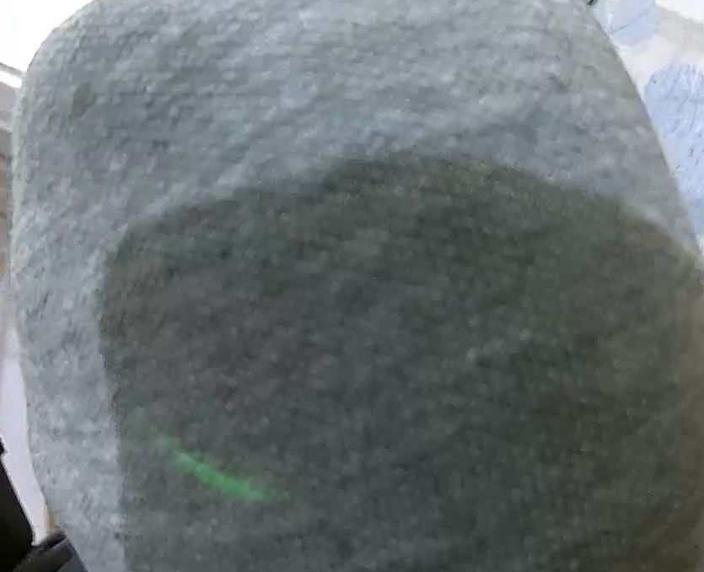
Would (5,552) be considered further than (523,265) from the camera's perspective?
Yes

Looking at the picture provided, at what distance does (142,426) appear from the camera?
0.057m

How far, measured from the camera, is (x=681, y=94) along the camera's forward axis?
0.539 m

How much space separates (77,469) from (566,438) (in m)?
0.063

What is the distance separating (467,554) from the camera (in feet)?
0.166

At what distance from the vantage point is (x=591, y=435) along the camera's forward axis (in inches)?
2.03

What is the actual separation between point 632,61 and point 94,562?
0.782 meters

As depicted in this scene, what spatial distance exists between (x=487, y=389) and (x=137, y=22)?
0.062 metres

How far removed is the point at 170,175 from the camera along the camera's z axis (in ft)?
0.187

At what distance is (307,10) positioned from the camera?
5.9 centimetres

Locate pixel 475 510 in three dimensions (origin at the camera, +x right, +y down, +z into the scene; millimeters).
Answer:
(13, 24, 51)

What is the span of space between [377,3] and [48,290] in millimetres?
57

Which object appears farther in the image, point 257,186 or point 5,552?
point 5,552

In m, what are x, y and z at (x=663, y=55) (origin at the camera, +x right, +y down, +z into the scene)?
(0.416, -0.325, 0.568)

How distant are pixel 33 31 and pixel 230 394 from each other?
345.4 cm

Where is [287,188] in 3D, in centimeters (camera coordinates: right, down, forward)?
(-0.7, -1.0, 5.5)

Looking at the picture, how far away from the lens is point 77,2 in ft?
8.120

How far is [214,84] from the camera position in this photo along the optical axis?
0.058m

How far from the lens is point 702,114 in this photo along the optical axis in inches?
20.07

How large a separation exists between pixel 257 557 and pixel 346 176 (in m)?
0.044
